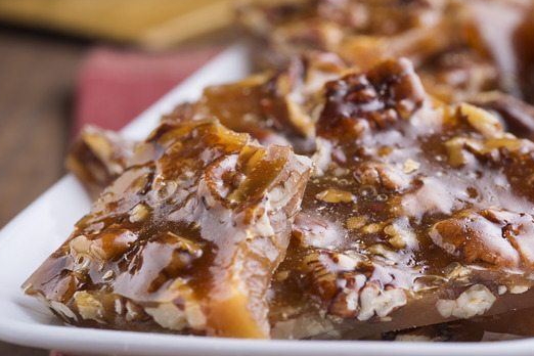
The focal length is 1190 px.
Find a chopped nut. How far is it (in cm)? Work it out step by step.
Pixel: (468, 303)
Endpoints: (438, 311), (495, 296)
Span in the image = √((495 - 438)² + (311 - 296)²) = 59 px
True span ≈ 1.2 cm
Depth = focal length × true span / span in the image = 1190 × 1.2 / 59 = 24.2 cm
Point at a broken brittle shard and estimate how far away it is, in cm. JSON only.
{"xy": [430, 219], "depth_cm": 24.1}
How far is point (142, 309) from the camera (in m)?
0.222
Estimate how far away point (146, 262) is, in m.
0.225
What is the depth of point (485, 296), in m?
0.232
